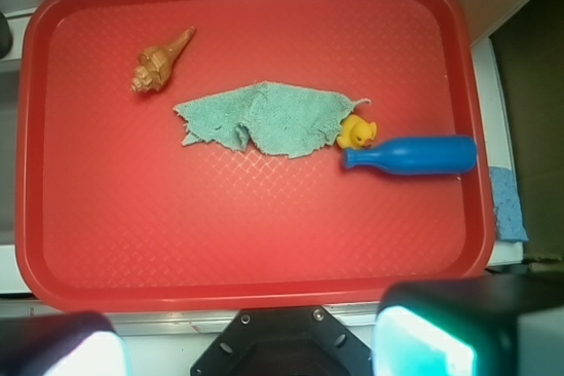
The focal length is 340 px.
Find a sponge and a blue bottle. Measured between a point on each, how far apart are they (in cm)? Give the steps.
Sponge: at (505, 205), depth ≈ 29.1 cm
Blue bottle: at (412, 155), depth ≈ 28.2 cm
Difference across the image ≈ 10.2 cm
Depth difference = 29.1 - 28.2 = 0.9 cm
Total distance = √(difference across the image² + depth difference²) = √(10.2² + 0.9²) = 10.2 cm
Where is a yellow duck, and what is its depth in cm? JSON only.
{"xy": [358, 132], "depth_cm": 29.1}
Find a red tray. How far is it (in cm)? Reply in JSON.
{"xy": [251, 295], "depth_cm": 27.9}
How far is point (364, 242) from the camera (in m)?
0.30
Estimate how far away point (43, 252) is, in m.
0.29
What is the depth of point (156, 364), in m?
0.29
